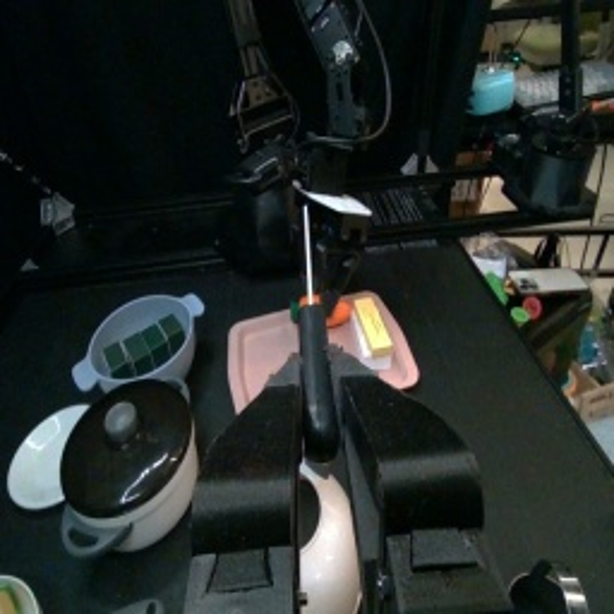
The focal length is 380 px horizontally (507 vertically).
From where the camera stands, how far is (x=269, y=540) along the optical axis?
7.1cm

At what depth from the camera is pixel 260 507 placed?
0.071 meters

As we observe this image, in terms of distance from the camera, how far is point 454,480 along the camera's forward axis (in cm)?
7.1

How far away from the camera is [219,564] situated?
0.229 feet
